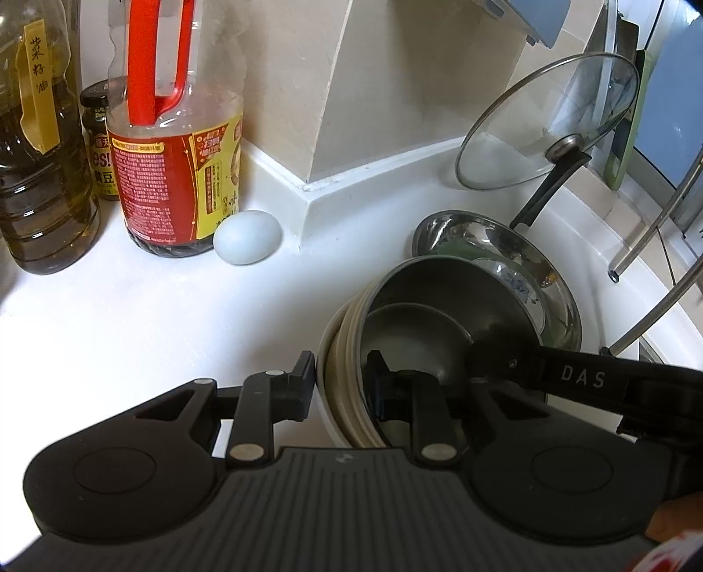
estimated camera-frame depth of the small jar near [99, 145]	232mm
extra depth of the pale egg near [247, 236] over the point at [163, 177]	60mm
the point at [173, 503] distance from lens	42mm
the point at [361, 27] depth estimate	182mm
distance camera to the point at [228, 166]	231mm
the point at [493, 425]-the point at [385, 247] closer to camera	the point at [493, 425]
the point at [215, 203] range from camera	241mm
